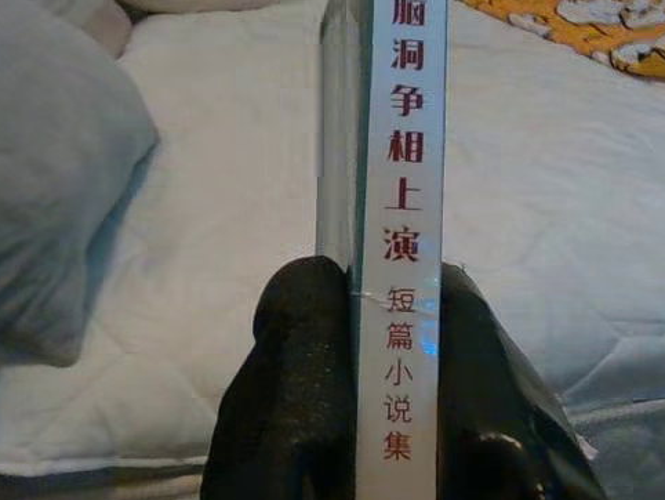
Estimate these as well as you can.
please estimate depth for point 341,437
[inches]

2.3 in

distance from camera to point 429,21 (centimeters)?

7.4 cm

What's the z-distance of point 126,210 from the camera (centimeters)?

56.4 cm

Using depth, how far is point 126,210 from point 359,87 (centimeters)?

53.3 cm

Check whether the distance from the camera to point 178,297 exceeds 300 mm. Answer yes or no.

yes

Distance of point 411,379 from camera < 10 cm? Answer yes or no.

yes

